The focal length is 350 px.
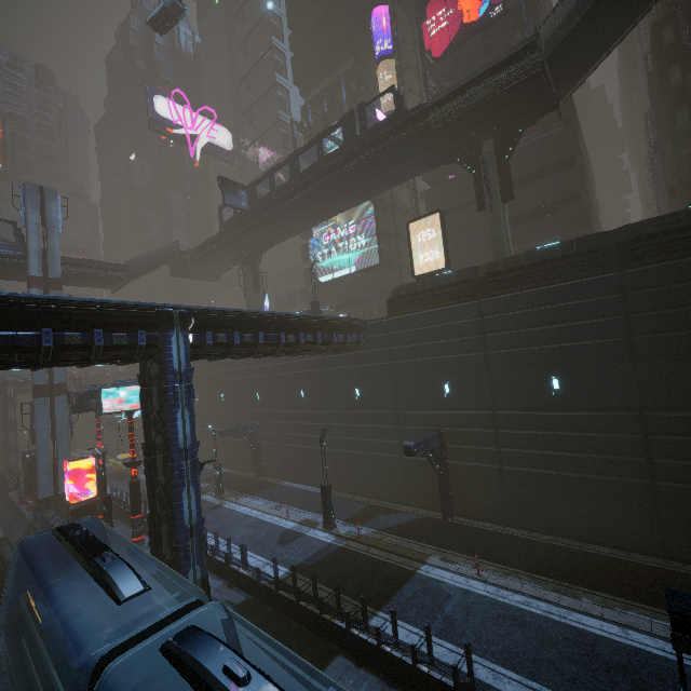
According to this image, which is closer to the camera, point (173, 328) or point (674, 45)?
point (173, 328)

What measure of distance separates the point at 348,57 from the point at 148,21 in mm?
20217

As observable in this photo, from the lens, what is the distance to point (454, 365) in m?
19.5

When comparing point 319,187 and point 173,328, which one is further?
point 319,187

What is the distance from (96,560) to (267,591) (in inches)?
309

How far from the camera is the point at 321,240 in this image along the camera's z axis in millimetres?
40500

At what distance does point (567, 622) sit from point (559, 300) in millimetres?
12516

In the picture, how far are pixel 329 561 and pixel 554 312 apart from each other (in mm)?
15869

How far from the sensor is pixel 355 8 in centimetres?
3697

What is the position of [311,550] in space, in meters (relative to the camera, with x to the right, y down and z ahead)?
(-1.73, 10.42, 17.59)

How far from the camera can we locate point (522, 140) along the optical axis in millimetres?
28031

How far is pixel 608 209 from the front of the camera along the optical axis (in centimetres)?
6606

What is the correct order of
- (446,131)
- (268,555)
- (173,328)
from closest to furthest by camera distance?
(173,328) < (268,555) < (446,131)

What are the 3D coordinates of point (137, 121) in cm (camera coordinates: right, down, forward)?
(-4730, -5098, 7862)

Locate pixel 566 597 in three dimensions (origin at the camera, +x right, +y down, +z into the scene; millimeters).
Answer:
(7958, 9087, 12453)

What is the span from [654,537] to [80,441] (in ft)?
278

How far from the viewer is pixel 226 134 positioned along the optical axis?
59.0 meters

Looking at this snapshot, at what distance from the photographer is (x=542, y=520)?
55.8 feet

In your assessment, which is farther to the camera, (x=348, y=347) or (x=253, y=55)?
(x=253, y=55)

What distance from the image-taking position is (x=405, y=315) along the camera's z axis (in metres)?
21.5

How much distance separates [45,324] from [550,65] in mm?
25217

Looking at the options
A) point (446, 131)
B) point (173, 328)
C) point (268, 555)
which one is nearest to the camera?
point (173, 328)

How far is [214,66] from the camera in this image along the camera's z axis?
210 feet
